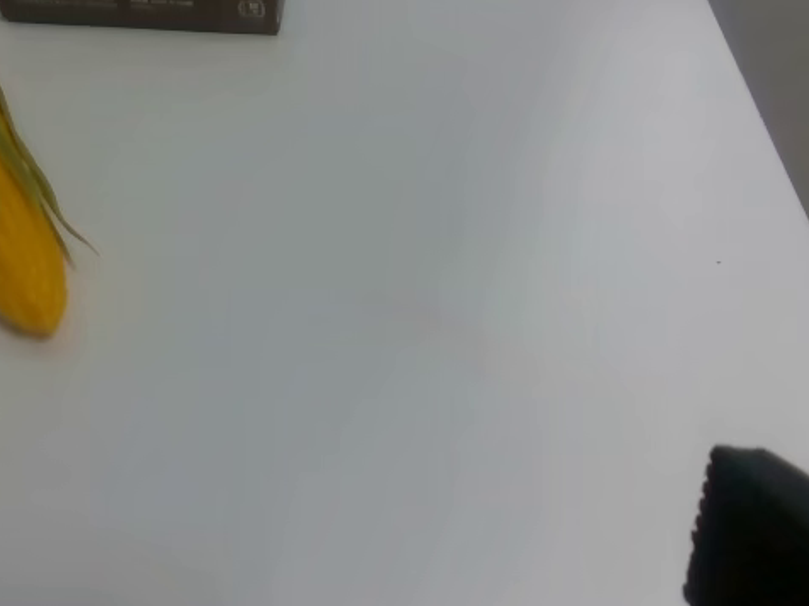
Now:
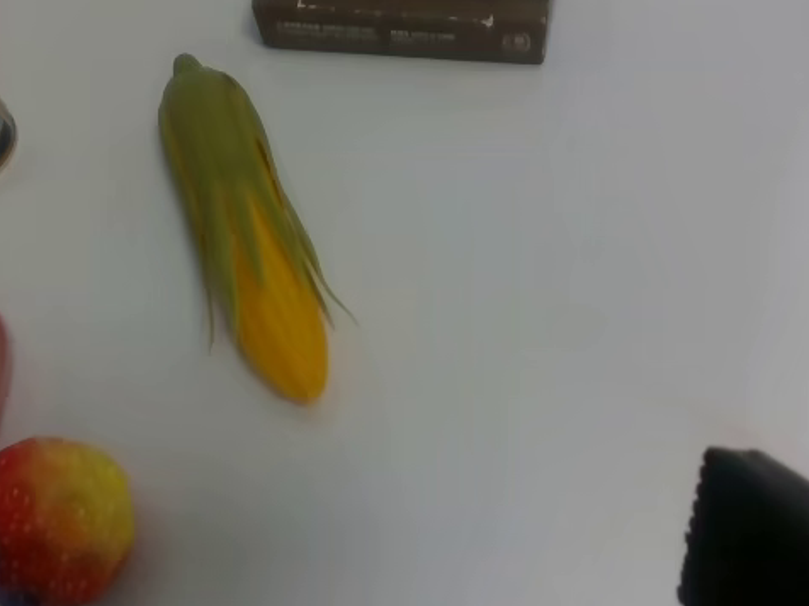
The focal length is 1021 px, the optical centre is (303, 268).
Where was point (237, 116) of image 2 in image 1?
out of view
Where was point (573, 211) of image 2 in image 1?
[307, 156]
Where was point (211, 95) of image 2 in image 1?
out of view
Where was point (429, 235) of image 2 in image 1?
[170, 180]
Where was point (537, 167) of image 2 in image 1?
[274, 120]
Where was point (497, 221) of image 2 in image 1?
[236, 167]
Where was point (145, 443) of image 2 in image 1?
out of view
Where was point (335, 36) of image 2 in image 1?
[76, 6]
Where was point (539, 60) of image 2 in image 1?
[276, 28]
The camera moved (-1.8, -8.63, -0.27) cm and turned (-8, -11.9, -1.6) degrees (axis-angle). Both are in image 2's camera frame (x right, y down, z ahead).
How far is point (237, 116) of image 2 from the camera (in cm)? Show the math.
In image 1: out of view, so can't triangulate
Depth ≈ 45.1 cm
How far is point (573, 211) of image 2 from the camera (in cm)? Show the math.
In image 1: (307, 156)
Lens distortion: small
With the camera's turn undone = (307, 156) rotated by (8, 11.9, 1.6) degrees = (531, 7)
Parallax in y = 7 − 211 = -204 px
Pixels from centre = 7 − 268 = -261 px
Depth = (focal length × move down − pixels from centre × move ahead) / parallax = (1021 × (-8.63) − (-261) × (-0.27)) / (-204) = (-8811.23 − 70.47) / (-204) = -8881.7 / (-204) = 43.5 cm
